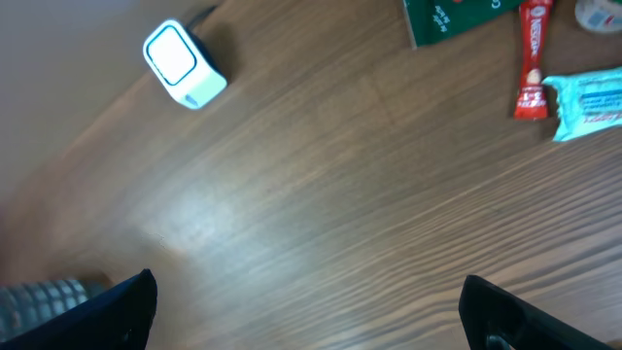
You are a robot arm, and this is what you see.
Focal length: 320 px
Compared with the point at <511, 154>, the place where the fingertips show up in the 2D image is lower.
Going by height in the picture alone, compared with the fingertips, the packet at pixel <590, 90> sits higher.
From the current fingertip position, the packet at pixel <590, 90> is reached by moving 317 millimeters to the right, 10 millimeters up and 291 millimeters forward.
